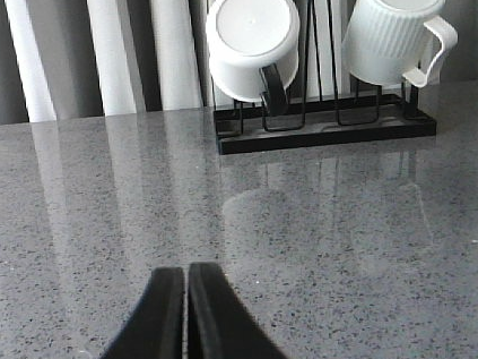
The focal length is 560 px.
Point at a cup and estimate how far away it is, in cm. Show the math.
Location: (394, 20)
Edge pixels: (354, 10), (454, 44)
Apparent size = √((454 - 354)² + (44 - 10)²) = 106 px
Physical size ≈ 9.5 cm
Distance = focal length · physical size / apparent size = 560 · 9.5 / 106 = 50.2 cm
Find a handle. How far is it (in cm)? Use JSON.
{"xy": [442, 30], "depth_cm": 49.7}
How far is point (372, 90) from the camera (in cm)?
68.1
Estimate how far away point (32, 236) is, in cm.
43.8
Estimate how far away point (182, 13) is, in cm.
71.9
